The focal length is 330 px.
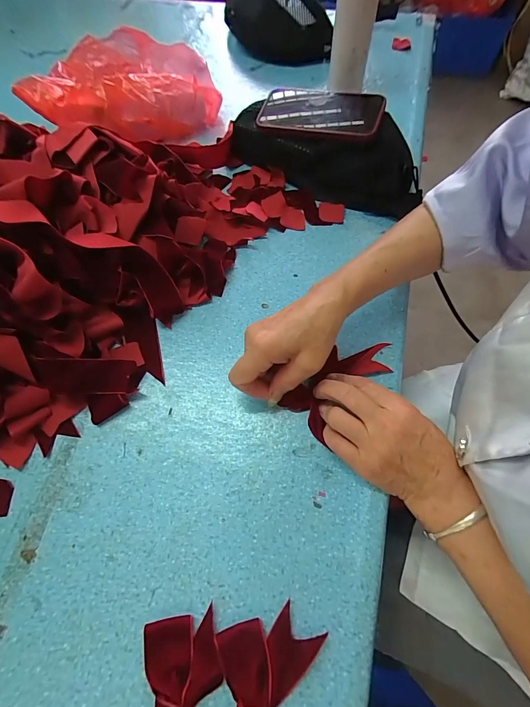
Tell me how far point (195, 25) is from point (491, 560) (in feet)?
3.333

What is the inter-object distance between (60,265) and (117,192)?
0.360ft

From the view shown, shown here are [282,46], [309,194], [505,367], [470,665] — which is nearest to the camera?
[505,367]

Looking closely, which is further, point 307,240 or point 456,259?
point 307,240

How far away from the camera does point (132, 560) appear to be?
0.303 meters

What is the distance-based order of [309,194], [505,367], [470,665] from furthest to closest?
[309,194] → [470,665] → [505,367]

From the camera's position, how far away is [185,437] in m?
0.348

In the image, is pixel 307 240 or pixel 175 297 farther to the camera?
pixel 307 240

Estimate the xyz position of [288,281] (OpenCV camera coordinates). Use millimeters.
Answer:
(30, -91, 425)

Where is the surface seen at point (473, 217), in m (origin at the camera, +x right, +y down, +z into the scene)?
(0.195, -0.128, 0.314)

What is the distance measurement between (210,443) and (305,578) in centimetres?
14.9

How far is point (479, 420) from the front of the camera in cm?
27.4

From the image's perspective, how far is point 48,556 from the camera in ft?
1.004

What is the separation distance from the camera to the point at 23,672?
0.891ft

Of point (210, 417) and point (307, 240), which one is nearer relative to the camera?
point (210, 417)

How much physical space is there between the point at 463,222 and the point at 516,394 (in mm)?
170

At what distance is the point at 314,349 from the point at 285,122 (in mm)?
341

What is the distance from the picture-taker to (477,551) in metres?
0.264

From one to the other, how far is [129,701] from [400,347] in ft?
1.317

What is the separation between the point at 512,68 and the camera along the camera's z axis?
1731mm

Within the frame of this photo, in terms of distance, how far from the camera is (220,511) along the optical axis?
0.317 m

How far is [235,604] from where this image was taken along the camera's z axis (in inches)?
11.29

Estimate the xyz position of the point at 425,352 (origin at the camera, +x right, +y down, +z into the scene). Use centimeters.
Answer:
(57.5, -0.4, 120.4)
